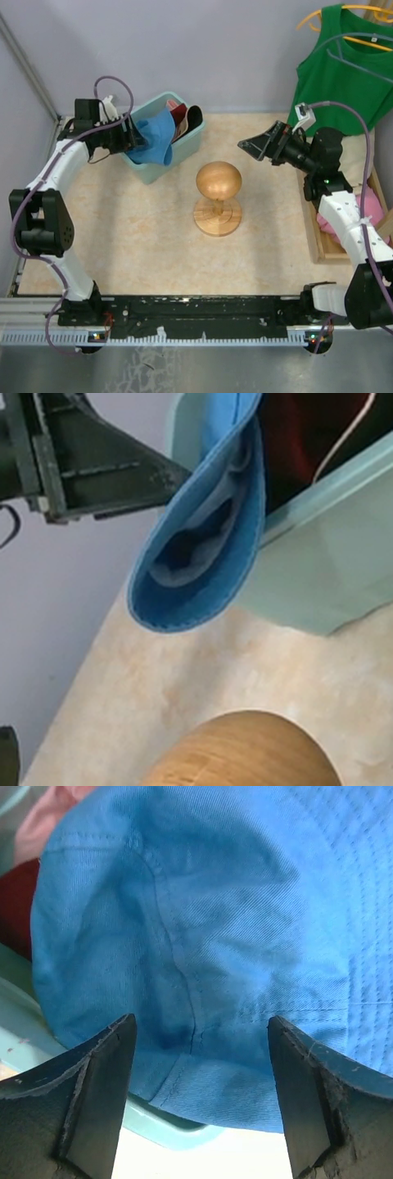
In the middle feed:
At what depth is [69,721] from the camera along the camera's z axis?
821 millimetres

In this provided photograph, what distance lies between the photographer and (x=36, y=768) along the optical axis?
839 mm

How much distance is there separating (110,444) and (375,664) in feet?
0.770

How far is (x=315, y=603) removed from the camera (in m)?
0.503

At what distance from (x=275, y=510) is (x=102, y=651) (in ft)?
1.491

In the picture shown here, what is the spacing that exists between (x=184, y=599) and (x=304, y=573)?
0.105 meters

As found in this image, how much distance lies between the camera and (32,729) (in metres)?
0.922

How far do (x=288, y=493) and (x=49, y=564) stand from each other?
52.4 cm

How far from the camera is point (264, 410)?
1.288 ft

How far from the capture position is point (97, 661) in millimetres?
832

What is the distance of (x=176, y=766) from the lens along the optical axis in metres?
0.252

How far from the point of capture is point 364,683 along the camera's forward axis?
506 mm

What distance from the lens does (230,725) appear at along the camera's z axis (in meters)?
0.253

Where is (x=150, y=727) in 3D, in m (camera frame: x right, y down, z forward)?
(-0.043, 0.132, 0.691)

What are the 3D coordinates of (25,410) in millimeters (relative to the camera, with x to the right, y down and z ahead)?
(-97, -101, 429)

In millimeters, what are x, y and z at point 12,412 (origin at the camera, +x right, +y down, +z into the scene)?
(-105, -101, 434)

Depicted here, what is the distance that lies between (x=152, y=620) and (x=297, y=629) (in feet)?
0.578

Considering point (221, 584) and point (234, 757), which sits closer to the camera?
point (234, 757)

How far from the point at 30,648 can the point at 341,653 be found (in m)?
0.480
